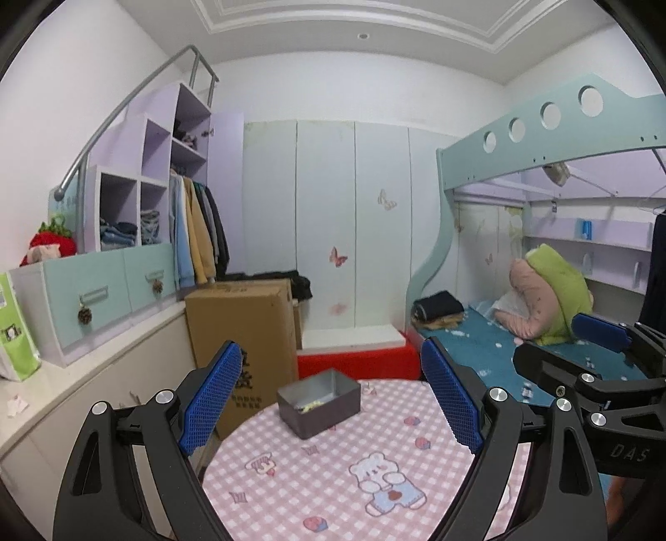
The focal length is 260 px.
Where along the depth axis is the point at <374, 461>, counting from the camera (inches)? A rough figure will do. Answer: Approximately 13 in.
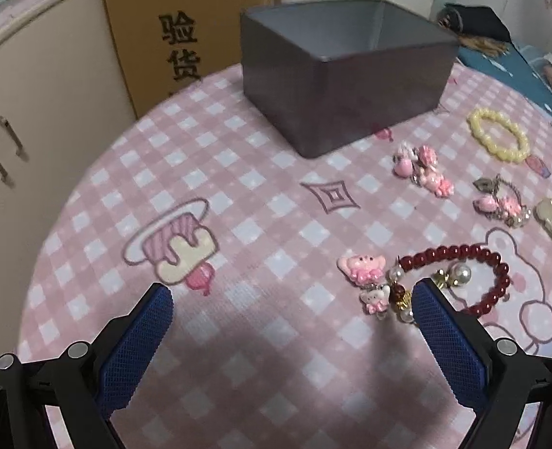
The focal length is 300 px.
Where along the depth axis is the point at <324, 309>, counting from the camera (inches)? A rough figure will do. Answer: Approximately 5 in.
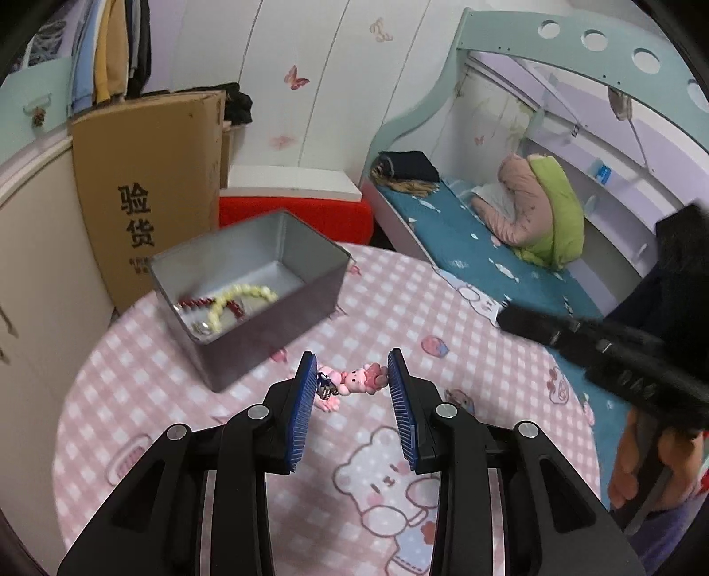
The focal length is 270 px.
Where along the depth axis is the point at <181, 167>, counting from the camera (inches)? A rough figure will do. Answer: Approximately 23 in.
